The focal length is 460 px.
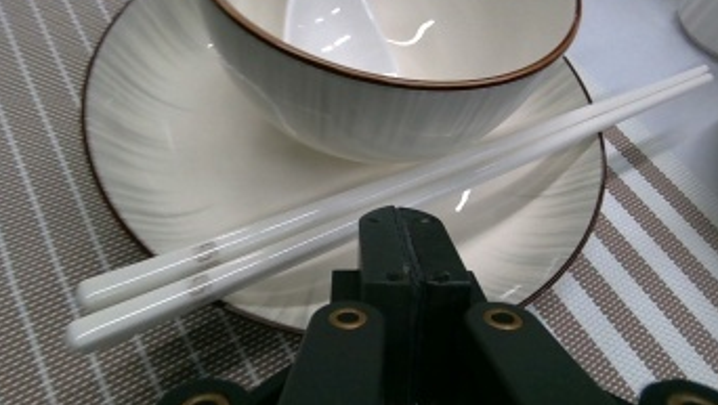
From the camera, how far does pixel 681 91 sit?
0.186m

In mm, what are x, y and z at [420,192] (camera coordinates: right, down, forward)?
(19, -3, 137)

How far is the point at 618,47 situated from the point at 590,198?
147 mm

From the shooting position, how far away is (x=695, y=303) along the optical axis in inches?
6.94

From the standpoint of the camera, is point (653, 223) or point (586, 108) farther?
point (653, 223)

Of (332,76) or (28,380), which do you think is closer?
(332,76)

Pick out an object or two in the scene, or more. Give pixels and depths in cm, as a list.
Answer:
- small white plate (154, 158): 15.6 cm
- bowl (385, 84): 10.6 cm

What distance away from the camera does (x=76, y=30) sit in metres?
0.196

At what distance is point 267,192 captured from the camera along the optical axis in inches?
6.60

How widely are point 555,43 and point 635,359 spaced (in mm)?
114

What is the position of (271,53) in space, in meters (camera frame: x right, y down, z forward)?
(-0.020, -0.035, 0.108)

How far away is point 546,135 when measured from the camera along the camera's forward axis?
0.159 metres

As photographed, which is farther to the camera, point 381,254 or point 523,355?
point 381,254

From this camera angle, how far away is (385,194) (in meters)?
0.129

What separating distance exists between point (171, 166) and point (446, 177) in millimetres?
94

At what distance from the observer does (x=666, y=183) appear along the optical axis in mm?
207

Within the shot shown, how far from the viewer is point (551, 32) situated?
5.58 inches

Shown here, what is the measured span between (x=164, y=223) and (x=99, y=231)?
31 millimetres
